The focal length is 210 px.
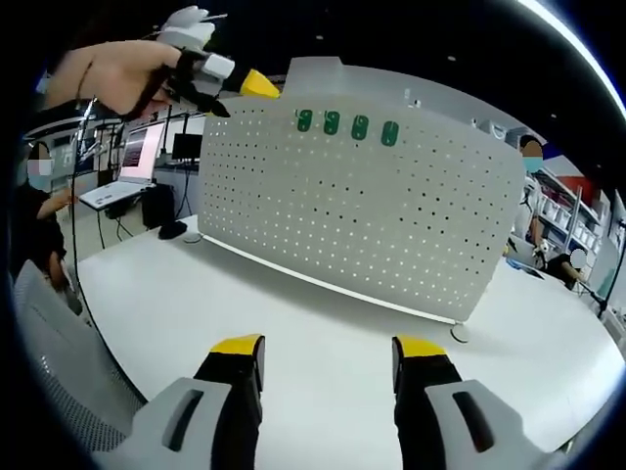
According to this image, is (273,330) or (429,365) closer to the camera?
(429,365)

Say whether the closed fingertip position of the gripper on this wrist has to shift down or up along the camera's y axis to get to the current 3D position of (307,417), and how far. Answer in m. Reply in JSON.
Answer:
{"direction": "down", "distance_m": 0.142}

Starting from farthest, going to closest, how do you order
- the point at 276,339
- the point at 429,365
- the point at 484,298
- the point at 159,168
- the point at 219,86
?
the point at 159,168
the point at 484,298
the point at 276,339
the point at 219,86
the point at 429,365

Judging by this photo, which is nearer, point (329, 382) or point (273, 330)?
point (329, 382)

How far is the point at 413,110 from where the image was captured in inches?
10.55

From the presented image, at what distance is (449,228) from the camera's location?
12.20 inches

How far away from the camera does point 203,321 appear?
263mm

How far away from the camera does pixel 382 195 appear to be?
332mm

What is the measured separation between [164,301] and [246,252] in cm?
23.4

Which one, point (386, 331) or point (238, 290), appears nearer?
point (386, 331)

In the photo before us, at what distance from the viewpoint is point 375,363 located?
25.7cm

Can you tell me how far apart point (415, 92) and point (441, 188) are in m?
2.806

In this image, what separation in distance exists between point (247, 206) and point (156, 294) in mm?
270

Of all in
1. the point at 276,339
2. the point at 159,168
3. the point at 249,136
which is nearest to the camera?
the point at 276,339

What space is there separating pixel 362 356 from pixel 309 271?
0.687ft

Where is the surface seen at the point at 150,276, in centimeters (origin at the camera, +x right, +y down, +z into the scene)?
(-36.0, 7.4, 30.5)

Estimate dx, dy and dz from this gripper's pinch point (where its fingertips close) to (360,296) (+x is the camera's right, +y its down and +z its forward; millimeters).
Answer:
(60, 58, 280)

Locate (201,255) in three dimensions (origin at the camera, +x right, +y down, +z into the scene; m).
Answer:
(-0.299, 0.035, 0.430)

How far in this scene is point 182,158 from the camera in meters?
2.155

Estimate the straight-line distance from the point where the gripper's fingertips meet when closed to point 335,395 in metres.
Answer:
0.154

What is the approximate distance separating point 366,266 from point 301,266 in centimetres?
13.5

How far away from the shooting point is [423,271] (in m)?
0.348

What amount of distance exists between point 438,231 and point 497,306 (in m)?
0.393

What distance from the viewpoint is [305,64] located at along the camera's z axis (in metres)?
2.214

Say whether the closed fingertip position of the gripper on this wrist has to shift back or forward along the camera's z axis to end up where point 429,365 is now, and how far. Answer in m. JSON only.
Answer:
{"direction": "back", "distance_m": 0.061}

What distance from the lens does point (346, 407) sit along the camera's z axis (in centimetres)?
18.6

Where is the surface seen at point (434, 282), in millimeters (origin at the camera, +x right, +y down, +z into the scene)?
(206, 79, 346)
